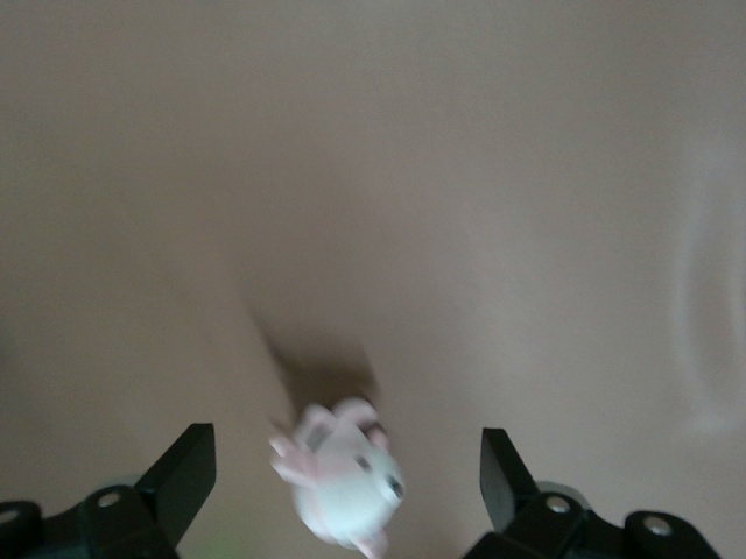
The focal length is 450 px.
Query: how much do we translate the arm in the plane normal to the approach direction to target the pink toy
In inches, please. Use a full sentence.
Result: Aligning the claw with the pink toy in the end effector's frame takes 1.1 inches to the left and 6.9 inches down.
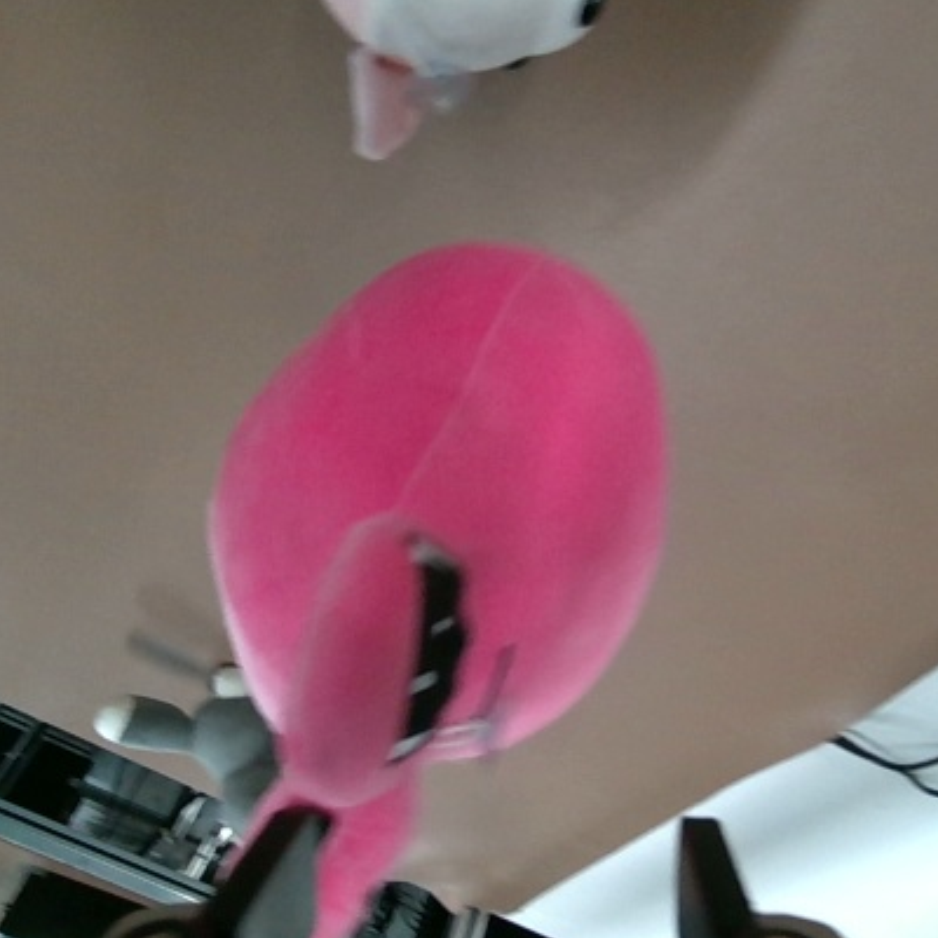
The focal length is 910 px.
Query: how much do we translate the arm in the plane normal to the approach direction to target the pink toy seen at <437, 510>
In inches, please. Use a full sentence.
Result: Aligning the claw with the pink toy seen at <437, 510> in the end effector's frame takes 0.6 inches to the left and 2.7 inches up.
